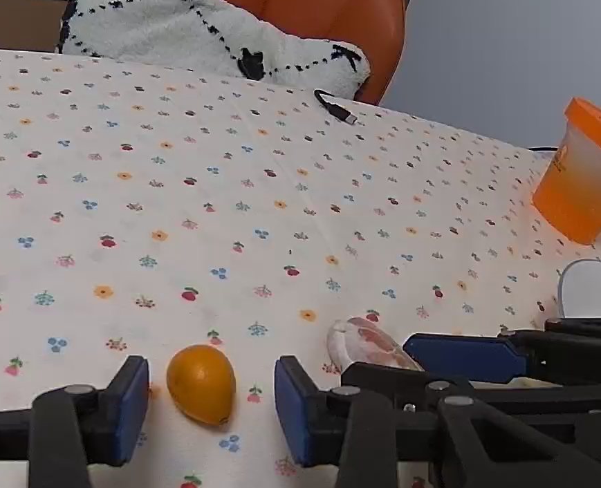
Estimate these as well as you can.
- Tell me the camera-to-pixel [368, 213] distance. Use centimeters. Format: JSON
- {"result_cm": 32.3}
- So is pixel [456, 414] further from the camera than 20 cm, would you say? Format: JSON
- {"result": false}
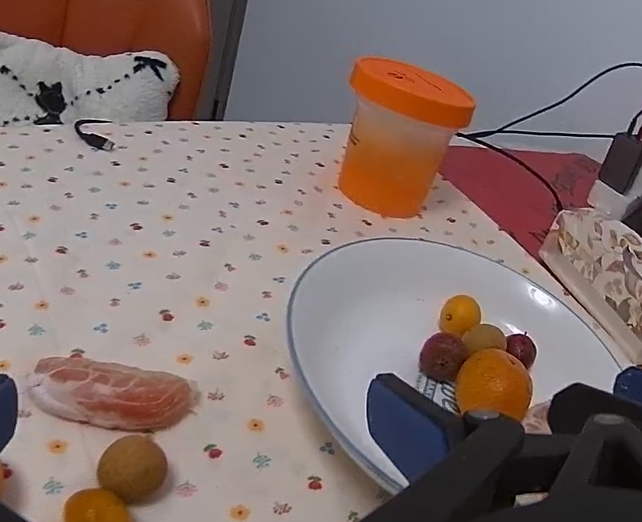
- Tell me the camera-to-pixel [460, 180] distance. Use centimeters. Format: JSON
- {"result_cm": 57.5}
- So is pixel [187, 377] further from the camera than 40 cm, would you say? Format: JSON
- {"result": false}
